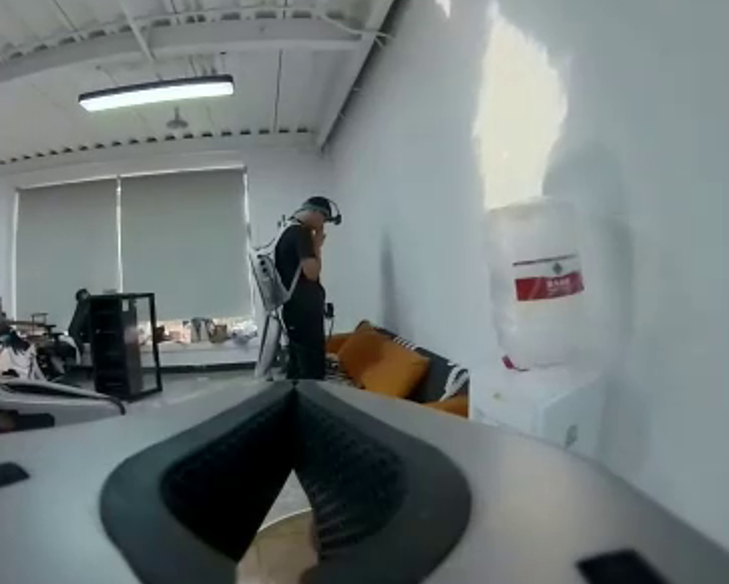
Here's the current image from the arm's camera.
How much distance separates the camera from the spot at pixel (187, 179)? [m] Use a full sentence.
The spot at pixel (187, 179) appears at a camera distance of 3.134m.
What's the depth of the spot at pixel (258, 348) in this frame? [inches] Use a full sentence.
Seen from the camera, the spot at pixel (258, 348) lies at a depth of 136.6in.
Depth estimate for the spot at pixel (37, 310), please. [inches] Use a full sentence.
In this image, the depth of the spot at pixel (37, 310) is roughly 100.3in.
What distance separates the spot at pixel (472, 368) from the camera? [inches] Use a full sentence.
From the lens, the spot at pixel (472, 368) is about 58.2in away.
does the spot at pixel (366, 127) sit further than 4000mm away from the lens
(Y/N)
N
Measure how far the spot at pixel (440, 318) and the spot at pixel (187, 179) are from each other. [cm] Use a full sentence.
A straight line from the spot at pixel (440, 318) to the spot at pixel (187, 179) would be 330.3cm long.
